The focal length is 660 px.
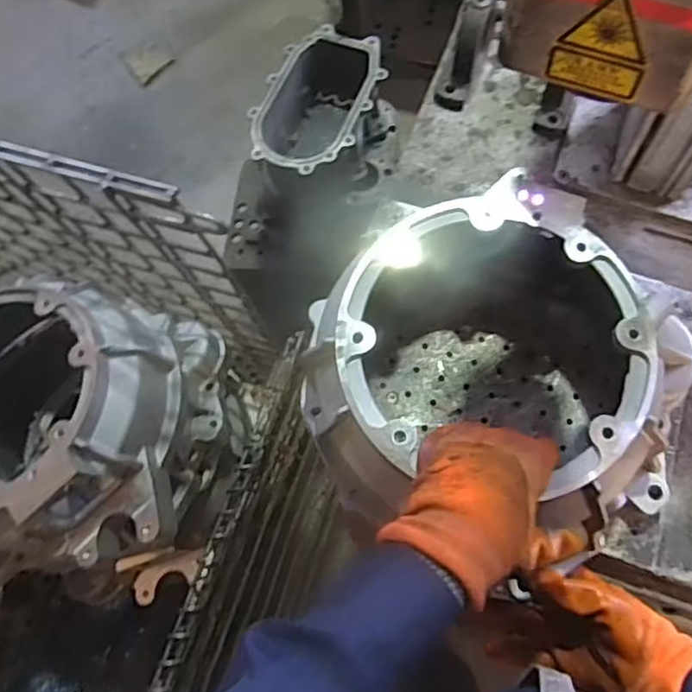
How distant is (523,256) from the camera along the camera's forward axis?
655mm

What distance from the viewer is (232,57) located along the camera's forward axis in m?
1.808

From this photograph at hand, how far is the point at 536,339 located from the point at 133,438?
443 mm

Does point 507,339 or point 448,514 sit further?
point 507,339

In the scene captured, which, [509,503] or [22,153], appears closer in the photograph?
[509,503]

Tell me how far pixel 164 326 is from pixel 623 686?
2.017 feet

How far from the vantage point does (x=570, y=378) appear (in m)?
0.619

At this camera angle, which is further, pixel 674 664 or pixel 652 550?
pixel 652 550

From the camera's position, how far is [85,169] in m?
0.544

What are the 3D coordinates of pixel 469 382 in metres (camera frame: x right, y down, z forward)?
(0.119, 0.032, 0.619)

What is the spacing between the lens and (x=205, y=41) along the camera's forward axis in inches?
71.99

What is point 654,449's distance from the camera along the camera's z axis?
20.17 inches

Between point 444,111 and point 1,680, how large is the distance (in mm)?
1088

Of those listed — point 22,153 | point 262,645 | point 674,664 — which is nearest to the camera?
point 262,645

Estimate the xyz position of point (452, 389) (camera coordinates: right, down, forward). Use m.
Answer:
(0.102, 0.039, 0.620)

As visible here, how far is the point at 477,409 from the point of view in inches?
24.03

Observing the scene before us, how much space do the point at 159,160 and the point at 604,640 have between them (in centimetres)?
154.0

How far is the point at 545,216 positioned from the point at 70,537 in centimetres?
58.2

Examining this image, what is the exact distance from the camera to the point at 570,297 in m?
0.638

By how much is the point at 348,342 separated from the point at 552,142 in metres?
0.383

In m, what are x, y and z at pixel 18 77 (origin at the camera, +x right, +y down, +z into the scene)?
(-0.886, -0.741, 1.824)

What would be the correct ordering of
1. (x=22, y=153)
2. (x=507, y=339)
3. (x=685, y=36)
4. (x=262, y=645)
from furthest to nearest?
(x=507, y=339)
(x=22, y=153)
(x=262, y=645)
(x=685, y=36)

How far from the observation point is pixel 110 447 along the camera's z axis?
71.9 centimetres
